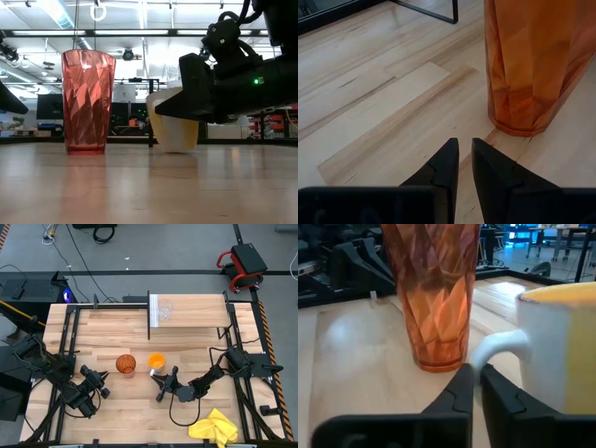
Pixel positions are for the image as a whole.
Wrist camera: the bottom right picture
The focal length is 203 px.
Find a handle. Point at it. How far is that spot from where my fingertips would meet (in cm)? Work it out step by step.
Where the fingertips would meet: pixel (480, 371), depth ≈ 10.9 cm
Handle: pixel (496, 348), depth ≈ 10.2 cm
Forward = object depth − fingertip depth = 10.2 − 10.9 = -0.7 cm
Right of the fingertips ≈ 0.8 cm
Down from the fingertips ≈ -1.3 cm
Straight-line distance = √(forward² + right² + down²) = √((-0.7)² + 0.8² + (-1.3)²) = 1.7 cm
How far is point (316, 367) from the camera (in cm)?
22.5
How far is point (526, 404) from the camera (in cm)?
6.4
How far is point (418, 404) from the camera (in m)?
0.177
